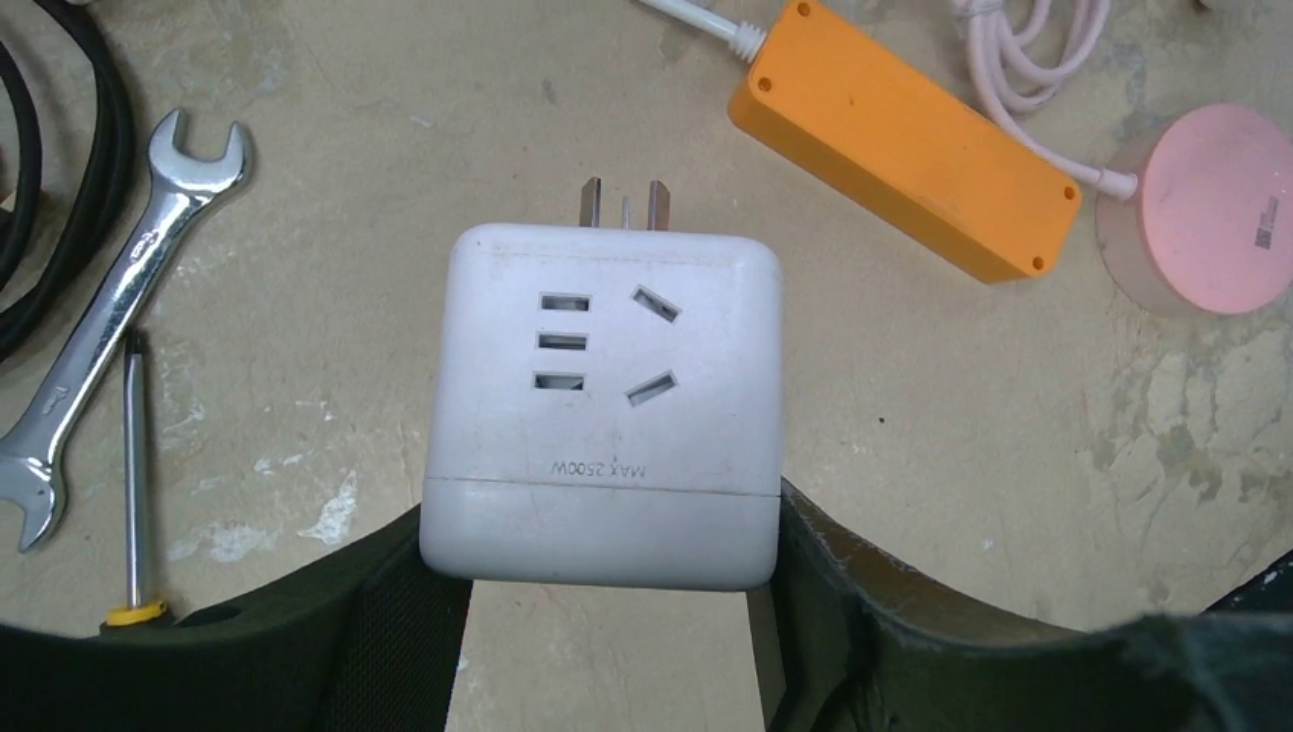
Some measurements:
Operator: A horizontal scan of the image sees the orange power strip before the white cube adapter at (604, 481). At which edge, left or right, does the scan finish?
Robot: Left
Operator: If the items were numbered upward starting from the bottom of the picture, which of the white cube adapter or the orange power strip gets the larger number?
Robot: The orange power strip
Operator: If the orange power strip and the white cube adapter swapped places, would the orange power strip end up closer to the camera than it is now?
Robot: Yes
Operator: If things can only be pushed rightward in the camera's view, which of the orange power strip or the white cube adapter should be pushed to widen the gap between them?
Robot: The orange power strip
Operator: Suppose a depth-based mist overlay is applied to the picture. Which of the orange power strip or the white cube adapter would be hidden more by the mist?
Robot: The orange power strip
